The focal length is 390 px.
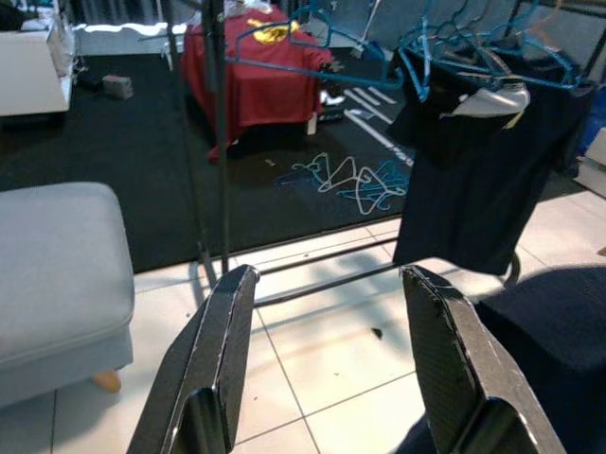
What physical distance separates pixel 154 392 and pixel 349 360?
1.037m

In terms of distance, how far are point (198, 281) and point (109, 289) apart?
1.590 ft

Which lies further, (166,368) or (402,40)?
(402,40)

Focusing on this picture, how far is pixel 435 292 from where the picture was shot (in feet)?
0.296

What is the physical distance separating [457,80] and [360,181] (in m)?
0.915

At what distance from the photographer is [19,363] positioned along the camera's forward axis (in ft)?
2.170

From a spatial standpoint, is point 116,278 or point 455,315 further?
point 116,278

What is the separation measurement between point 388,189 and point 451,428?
1.670m

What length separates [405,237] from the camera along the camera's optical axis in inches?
45.77

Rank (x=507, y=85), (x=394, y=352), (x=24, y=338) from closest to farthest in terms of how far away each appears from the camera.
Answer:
(x=24, y=338) < (x=507, y=85) < (x=394, y=352)

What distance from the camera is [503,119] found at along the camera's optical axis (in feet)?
2.959

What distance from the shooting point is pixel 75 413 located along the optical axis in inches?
34.15

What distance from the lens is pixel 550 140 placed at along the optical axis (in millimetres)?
939

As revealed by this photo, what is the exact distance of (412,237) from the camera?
116.2cm

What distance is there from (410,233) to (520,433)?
112.4 cm

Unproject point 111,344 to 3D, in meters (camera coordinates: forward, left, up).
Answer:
(0.759, 0.389, -0.237)

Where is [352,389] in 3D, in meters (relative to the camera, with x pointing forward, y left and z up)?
(0.975, -0.117, -0.417)

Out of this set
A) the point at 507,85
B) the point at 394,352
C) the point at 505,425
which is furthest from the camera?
the point at 394,352

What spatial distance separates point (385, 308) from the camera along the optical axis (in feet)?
3.928

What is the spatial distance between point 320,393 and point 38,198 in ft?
2.746

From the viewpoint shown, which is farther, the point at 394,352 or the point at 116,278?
the point at 394,352

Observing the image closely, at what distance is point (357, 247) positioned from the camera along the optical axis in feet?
4.544

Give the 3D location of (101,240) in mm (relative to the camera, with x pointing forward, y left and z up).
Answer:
(830, 444, -32)
